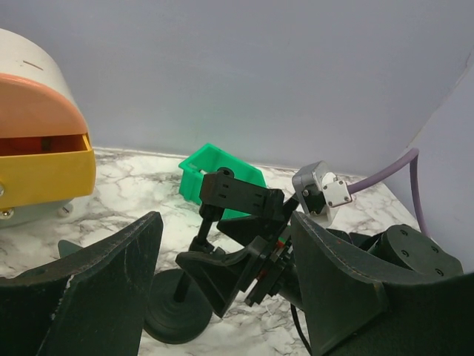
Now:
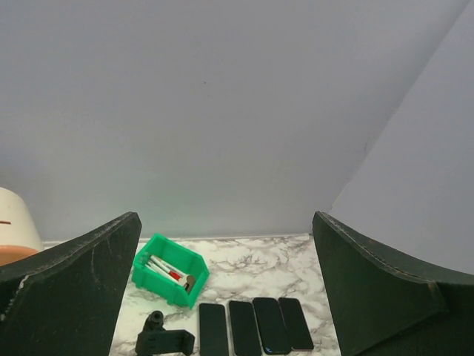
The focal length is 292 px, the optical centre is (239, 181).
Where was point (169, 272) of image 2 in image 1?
hidden
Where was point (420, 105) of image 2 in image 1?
out of view
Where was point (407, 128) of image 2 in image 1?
out of view
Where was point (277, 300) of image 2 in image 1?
[347, 234]
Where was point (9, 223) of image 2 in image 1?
[41, 70]
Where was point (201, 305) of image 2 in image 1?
hidden
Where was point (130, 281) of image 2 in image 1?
[177, 193]
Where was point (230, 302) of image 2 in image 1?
hidden
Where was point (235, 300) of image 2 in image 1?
hidden
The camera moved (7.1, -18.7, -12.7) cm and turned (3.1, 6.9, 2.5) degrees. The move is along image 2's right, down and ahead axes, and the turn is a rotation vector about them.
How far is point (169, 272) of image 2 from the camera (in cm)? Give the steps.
Match in image 1: hidden, so can't triangulate
Depth ≈ 77.7 cm
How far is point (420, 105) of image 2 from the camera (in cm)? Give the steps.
Match in image 1: out of view, so can't triangulate
Depth ≈ 84.0 cm
